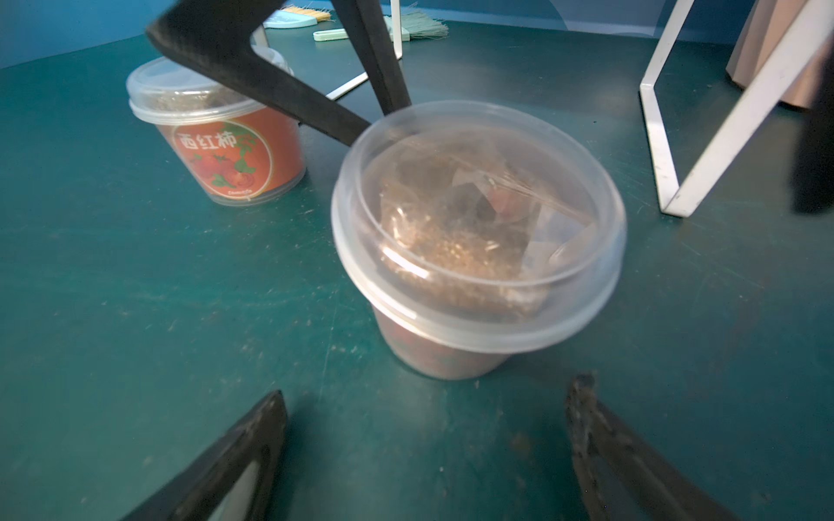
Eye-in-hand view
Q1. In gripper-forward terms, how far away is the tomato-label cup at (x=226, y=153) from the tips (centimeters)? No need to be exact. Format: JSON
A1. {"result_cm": 10}

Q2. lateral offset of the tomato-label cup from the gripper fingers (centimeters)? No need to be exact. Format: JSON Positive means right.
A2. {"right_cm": -10}

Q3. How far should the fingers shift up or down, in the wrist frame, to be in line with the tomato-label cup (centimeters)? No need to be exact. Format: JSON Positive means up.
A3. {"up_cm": 6}

